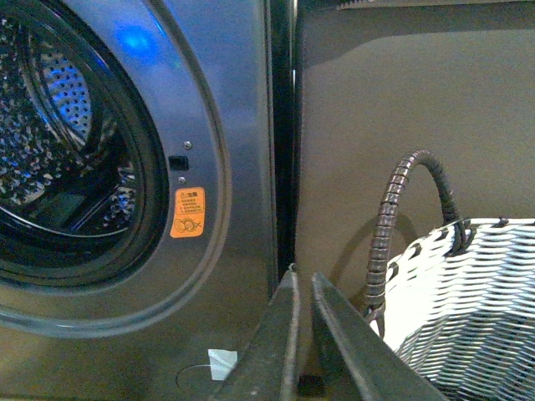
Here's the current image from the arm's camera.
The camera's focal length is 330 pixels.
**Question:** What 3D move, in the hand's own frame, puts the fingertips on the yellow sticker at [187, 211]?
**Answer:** In the end effector's own frame, reaching the yellow sticker at [187, 211] takes a move of 3.6 in left, 4.3 in down and 8.6 in forward.

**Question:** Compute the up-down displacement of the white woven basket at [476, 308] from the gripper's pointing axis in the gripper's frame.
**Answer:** Go 8.1 in down.

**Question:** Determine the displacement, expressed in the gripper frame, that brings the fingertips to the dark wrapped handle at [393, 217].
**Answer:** It's 2.6 in right, 1.4 in down and 3.6 in forward.

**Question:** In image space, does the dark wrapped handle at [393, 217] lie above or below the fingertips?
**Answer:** In the picture, the dark wrapped handle at [393, 217] is above the fingertips.

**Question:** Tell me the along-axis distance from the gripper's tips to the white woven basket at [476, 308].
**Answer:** 6.9 in along the approach axis.

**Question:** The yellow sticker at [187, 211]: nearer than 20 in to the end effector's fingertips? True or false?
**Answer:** true

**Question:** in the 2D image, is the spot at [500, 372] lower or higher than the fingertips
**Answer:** In the 2D image, the spot at [500, 372] appears lower than the fingertips.

